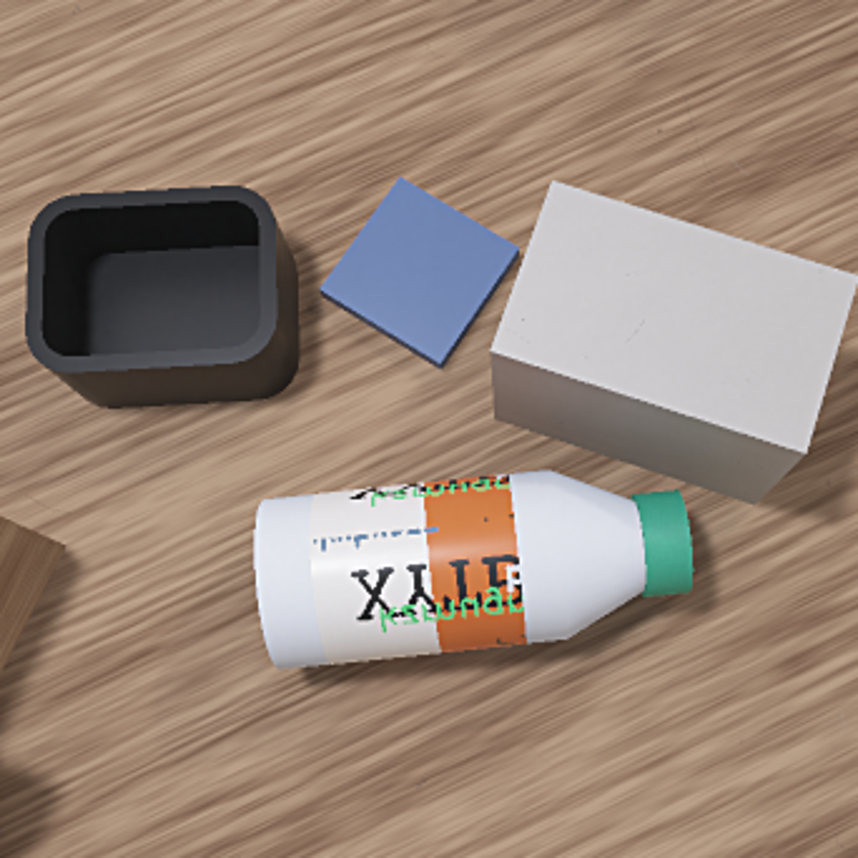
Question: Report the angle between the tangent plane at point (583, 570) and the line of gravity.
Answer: 56 degrees

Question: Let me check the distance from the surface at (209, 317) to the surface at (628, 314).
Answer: 145 millimetres

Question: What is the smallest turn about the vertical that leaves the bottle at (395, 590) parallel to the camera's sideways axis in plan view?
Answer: 5 degrees

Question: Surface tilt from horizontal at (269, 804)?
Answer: 0 degrees

